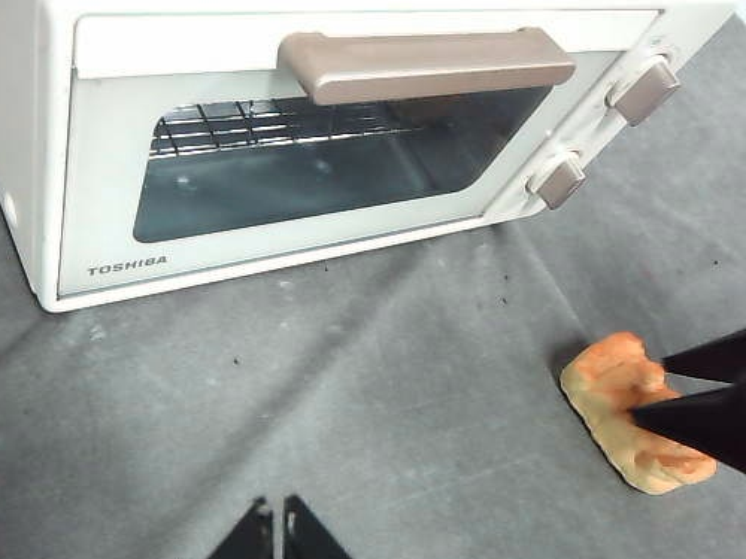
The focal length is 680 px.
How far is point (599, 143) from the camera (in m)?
0.440
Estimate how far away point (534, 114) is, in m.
0.379
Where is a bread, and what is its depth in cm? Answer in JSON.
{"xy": [612, 377], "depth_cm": 43.6}
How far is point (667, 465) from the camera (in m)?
0.407
